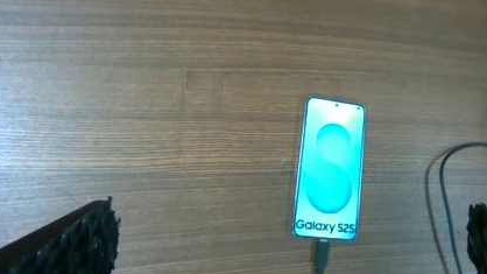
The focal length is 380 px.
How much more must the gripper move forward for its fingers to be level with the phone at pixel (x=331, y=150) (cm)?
Roughly 26.7 cm.

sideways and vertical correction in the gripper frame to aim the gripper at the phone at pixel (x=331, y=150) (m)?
It's 0.034 m right and 0.166 m down in the gripper's frame.

